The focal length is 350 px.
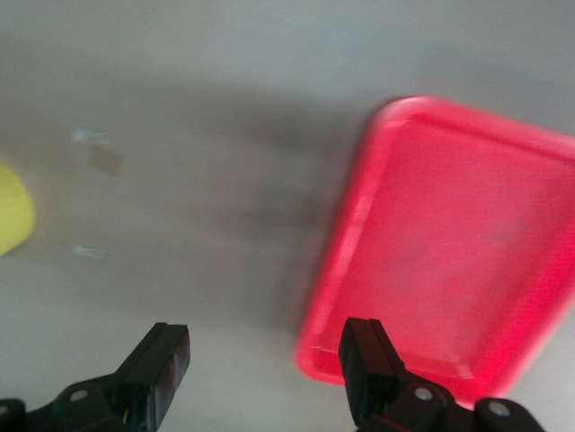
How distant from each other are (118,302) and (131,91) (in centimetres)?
24.3

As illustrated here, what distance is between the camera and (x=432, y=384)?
0.110 metres

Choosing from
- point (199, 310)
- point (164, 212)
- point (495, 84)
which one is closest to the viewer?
point (495, 84)

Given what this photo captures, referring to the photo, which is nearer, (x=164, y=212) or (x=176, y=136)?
(x=176, y=136)

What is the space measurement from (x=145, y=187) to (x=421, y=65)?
0.939 ft

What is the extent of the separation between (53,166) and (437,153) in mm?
378

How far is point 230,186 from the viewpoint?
1.150ft

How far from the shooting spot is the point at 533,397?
0.459 metres

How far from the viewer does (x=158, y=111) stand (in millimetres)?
323

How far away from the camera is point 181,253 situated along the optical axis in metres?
0.382

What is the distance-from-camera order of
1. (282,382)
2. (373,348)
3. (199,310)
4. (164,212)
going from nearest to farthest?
(373,348), (164,212), (199,310), (282,382)

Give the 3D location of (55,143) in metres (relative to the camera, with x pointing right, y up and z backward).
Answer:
(-0.229, 0.072, -0.336)

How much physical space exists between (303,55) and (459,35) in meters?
0.134

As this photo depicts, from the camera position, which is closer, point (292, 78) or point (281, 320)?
point (292, 78)

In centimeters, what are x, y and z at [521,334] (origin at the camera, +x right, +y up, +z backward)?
(26.9, -13.5, -39.9)

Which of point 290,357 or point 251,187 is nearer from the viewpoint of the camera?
point 251,187

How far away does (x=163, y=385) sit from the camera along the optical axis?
4.94 inches

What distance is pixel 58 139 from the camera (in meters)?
0.335

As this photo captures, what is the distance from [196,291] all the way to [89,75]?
0.796 feet

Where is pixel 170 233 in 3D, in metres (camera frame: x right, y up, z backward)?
(-0.128, -0.017, -0.372)

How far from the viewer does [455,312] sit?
15.95 inches

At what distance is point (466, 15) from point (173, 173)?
297mm

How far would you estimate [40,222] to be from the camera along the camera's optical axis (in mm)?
370
